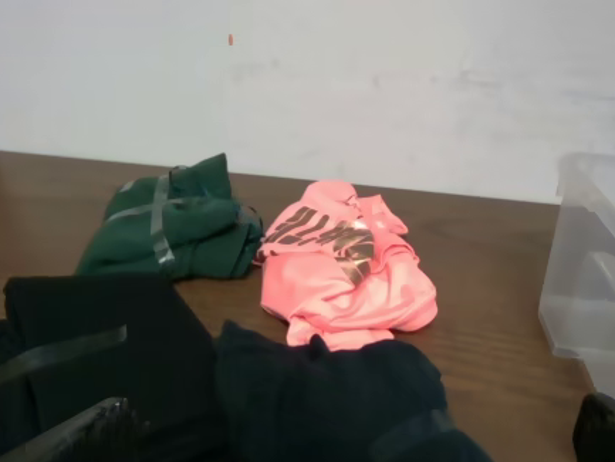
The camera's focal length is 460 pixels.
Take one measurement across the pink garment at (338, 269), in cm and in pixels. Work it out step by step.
Physical size ≈ 13.2 cm
Endpoints: (263, 305), (402, 239)
Apparent size = √((402 − 263)² + (305 − 239)²) = 154 px
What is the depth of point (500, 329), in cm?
37.9
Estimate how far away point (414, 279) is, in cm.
36.3
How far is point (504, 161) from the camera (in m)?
0.584
